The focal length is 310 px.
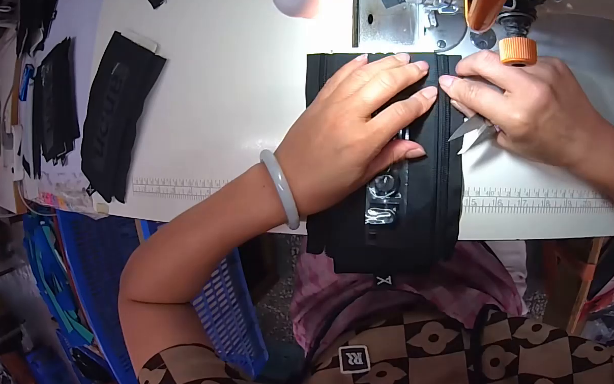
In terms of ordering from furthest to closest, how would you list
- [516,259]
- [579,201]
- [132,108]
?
[516,259], [132,108], [579,201]

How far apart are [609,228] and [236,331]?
0.80m

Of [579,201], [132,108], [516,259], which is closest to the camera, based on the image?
[579,201]

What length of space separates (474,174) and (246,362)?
76.8cm

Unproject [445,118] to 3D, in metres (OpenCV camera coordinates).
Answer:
(0.116, -0.063, 0.241)

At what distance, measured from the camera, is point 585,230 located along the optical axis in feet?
0.68

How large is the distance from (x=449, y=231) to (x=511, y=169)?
0.264ft

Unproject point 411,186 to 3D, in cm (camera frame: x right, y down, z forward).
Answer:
(8.8, -0.5, 25.6)

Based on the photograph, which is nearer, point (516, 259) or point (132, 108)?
point (132, 108)

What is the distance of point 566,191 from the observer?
0.22 meters

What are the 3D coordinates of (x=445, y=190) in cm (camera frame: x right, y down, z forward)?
(11.7, -0.1, 24.9)

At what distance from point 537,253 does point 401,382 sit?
967mm

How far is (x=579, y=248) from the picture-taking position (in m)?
0.47

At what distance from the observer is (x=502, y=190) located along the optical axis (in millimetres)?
239

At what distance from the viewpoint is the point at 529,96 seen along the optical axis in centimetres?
16.1

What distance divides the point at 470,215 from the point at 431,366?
147 mm

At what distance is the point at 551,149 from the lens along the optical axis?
17.4 centimetres

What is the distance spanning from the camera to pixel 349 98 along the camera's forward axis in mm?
224

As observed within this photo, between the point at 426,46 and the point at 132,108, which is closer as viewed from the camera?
the point at 426,46

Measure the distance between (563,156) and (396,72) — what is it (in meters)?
0.15

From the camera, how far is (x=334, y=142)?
0.728 feet

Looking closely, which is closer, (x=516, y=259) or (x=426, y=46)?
(x=426, y=46)

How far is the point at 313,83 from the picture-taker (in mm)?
270
